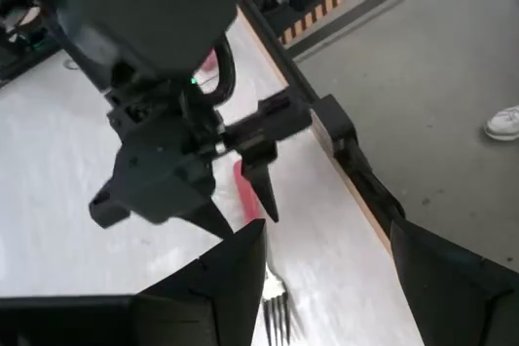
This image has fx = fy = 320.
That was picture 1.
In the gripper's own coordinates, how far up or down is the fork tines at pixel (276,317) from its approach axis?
Down by 6.3 in
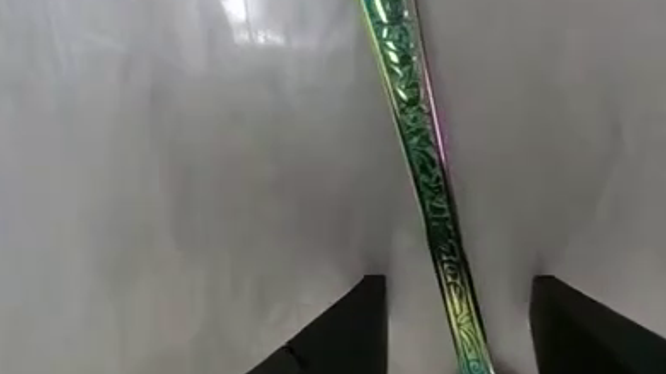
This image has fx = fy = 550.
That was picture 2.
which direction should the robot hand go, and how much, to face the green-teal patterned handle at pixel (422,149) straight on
Left by 0.3 in, then up by 1.2 in
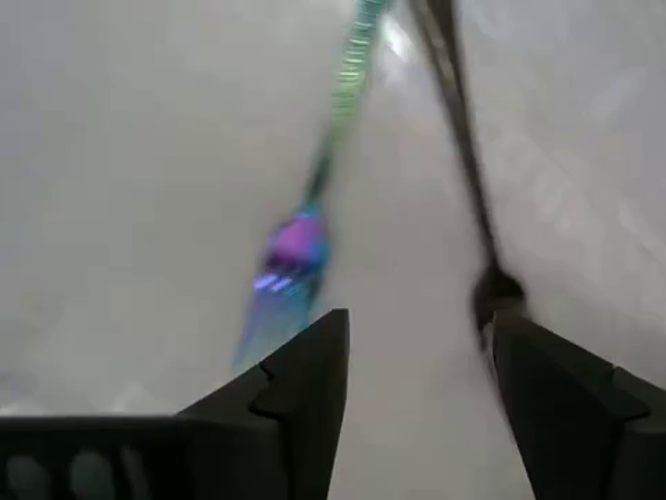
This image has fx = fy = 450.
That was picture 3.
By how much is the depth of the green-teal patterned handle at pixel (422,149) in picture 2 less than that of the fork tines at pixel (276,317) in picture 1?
7.4 in
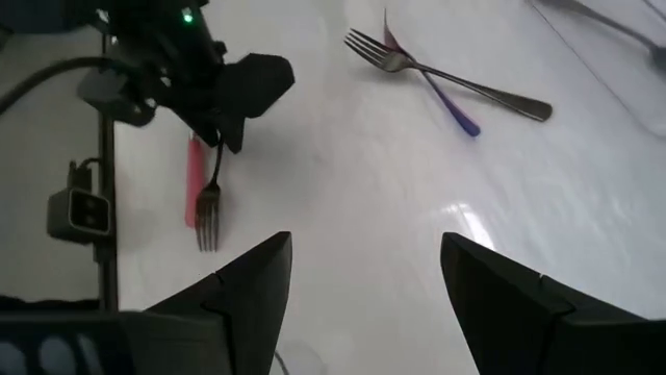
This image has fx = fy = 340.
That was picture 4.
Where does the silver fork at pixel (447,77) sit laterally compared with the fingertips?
Right by 4.0 in
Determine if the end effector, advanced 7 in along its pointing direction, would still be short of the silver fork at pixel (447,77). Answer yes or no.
Yes
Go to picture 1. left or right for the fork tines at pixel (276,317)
Left
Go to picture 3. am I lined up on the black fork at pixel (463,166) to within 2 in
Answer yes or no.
Yes
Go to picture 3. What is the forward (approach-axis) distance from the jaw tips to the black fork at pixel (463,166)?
3.2 in
